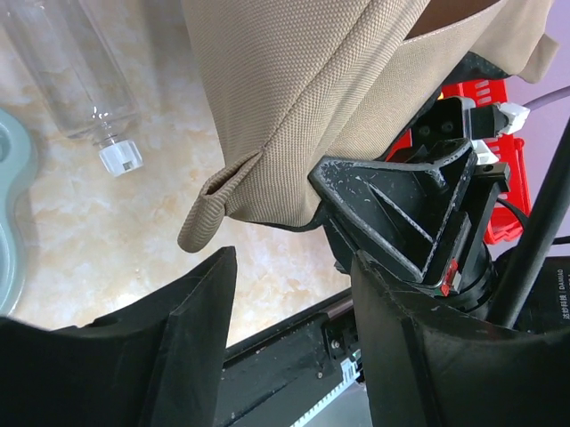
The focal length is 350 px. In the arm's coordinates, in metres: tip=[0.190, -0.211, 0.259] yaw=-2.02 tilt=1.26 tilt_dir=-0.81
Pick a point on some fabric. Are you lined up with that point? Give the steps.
Fabric: pixel (313, 79)
Spot straight below the gripper: (92, 277)
Error right in the image ≈ -0.033 m (measured parallel to the ground, though from here the point appears right of the landing spot)
Error up in the image ≈ 0.052 m
Image right, in the arm's axes = (cos(yaw), sin(yaw)) = (cos(-2.02), sin(-2.02)) = (-0.434, -0.901)
Image up, in the arm's axes = (-sin(yaw), cos(yaw)) = (0.901, -0.434)
Move = error right × image right + error up × image up = -0.033 × (-0.434, -0.901) + 0.052 × (0.901, -0.434) = (0.061, 0.007) m
Target = tip + move = (0.190, -0.211) + (0.061, 0.007) = (0.251, -0.204) m
Distance to move = √(0.061² + 0.007²) = 0.061 m
Lined up (within 0.02 m)? 0.061 ≥ 0.02, so no
